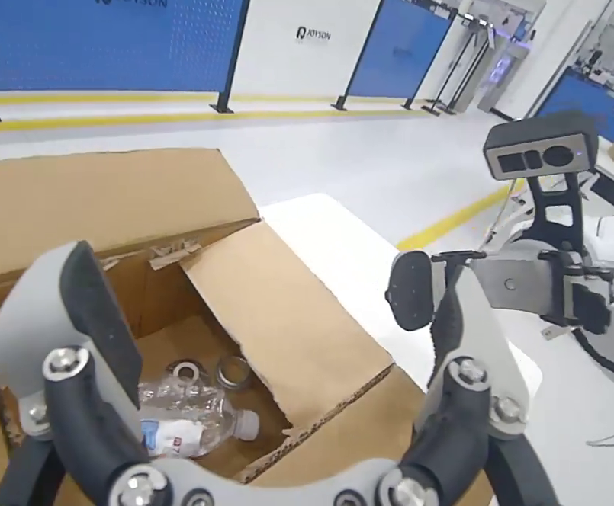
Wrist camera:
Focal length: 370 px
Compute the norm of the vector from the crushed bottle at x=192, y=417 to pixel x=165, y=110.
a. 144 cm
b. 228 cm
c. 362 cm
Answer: b. 228 cm
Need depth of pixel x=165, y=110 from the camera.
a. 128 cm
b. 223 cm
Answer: b. 223 cm
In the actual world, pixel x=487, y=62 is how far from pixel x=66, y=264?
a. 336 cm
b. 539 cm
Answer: b. 539 cm
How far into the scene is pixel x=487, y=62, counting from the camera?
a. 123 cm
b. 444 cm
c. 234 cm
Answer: b. 444 cm
